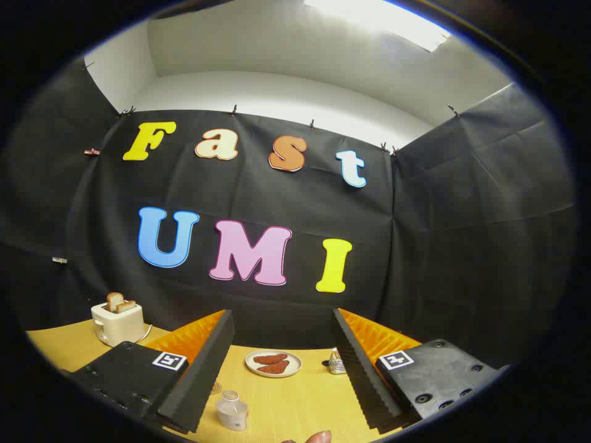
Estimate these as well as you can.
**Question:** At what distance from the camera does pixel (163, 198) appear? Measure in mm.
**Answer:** 804 mm.

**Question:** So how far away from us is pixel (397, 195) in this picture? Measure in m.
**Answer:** 1.05 m.

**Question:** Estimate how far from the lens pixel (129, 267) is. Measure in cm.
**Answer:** 69 cm.

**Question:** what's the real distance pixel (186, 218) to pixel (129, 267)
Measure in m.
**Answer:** 0.42 m.

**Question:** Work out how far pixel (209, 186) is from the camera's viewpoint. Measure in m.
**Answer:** 0.87 m.

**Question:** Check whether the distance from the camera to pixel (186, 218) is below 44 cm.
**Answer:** No.

